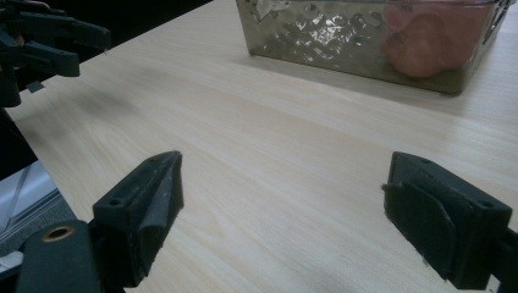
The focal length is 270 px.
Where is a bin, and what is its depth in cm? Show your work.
Location: (318, 37)
Edge pixels: (248, 48), (483, 48)
Size in the image = 483 - 248 = 235 px
Actual size ≈ 25.3 cm
Depth = focal length * actual size / size in the image = 270 * 25.3 / 235 = 29.1 cm
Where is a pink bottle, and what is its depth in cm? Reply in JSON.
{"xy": [428, 42], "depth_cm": 21.4}
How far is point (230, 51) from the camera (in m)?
0.399
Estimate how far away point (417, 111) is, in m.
0.224
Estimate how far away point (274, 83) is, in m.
0.307
